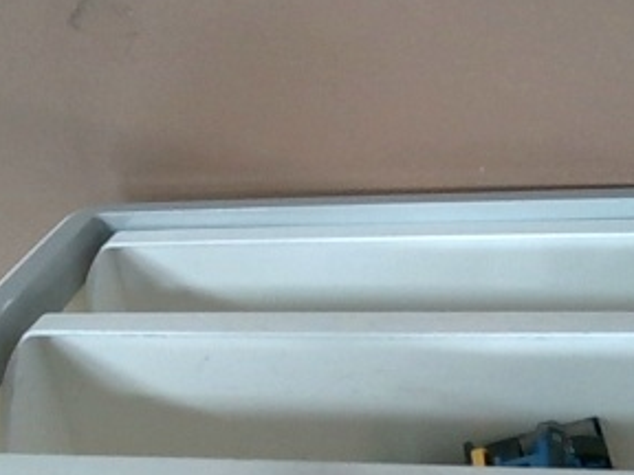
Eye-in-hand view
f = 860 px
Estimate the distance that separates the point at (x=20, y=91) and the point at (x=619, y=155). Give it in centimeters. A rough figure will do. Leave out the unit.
23
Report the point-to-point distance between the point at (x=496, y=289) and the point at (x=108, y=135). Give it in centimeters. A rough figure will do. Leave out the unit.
16
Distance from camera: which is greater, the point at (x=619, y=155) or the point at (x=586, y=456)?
point at (x=619, y=155)
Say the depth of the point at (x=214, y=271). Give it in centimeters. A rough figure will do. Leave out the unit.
32
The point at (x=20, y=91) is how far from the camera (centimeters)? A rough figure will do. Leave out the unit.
34
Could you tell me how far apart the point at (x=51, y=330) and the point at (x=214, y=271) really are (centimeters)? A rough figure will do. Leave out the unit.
7
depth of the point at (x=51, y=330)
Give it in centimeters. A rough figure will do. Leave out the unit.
26
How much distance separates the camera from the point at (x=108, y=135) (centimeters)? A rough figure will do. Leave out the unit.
34
